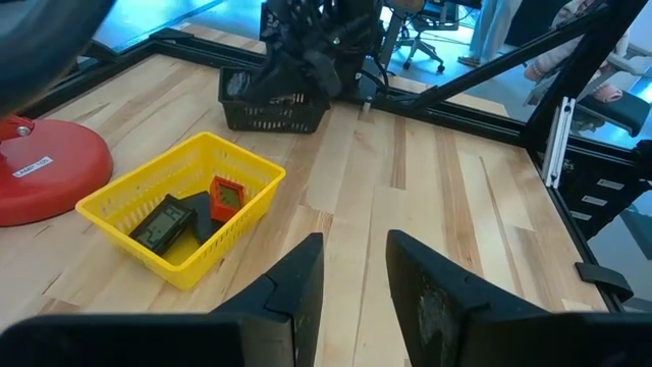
Input: Is distance camera to the point at (330, 204) smaller than 9 inches? (yes/no)
Output: no
Input: The point at (254, 165) closer than 8.7 inches to the lens? (yes/no)
Output: no
Input: Estimate the distance that separates the point at (169, 279) and the point at (254, 165). Use inches.
Output: Approximately 5.5 inches.
Input: The point at (421, 266) or the point at (129, 149): which one is nearer the camera?
Output: Pretty sure it's the point at (421, 266).
Input: How much distance separates the camera from the point at (169, 279)? Use inches.
Output: The depth is 10.9 inches.
